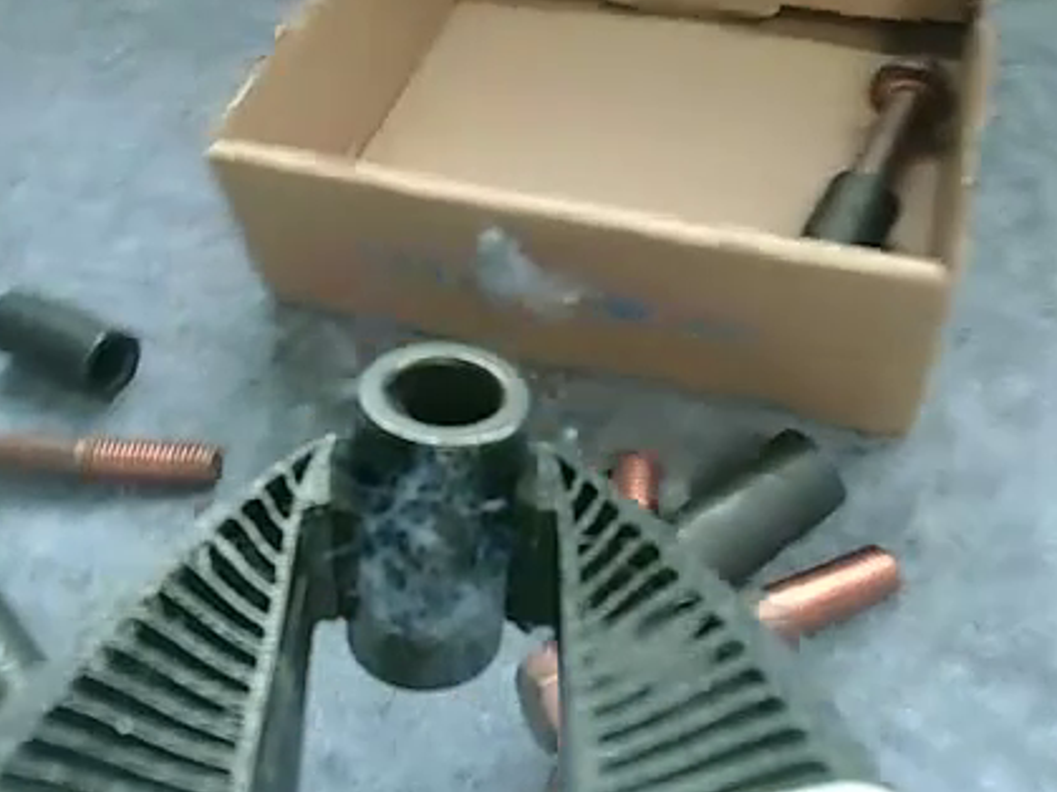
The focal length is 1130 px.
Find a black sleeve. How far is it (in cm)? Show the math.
Position in the image: (427, 535)
Edges: (422, 690), (437, 342)
Apparent size = √((437 - 422)² + (690 - 342)²) = 348 px
Physical size ≈ 3.5 cm
Distance = focal length · physical size / apparent size = 1130 · 3.5 / 348 = 11.4 cm
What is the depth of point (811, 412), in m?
0.237
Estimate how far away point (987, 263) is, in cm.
26.2
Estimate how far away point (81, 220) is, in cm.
31.2
